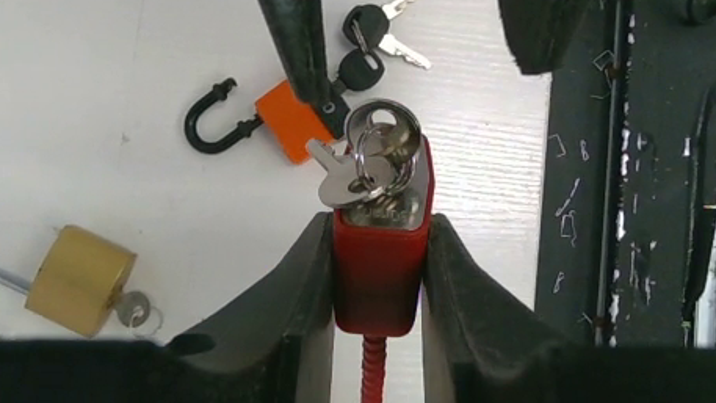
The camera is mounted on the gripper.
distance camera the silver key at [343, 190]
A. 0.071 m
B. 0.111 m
B
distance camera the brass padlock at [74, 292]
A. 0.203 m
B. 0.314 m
B
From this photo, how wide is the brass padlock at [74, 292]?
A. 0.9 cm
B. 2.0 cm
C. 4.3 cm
C
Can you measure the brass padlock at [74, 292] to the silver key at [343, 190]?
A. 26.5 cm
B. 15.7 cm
A
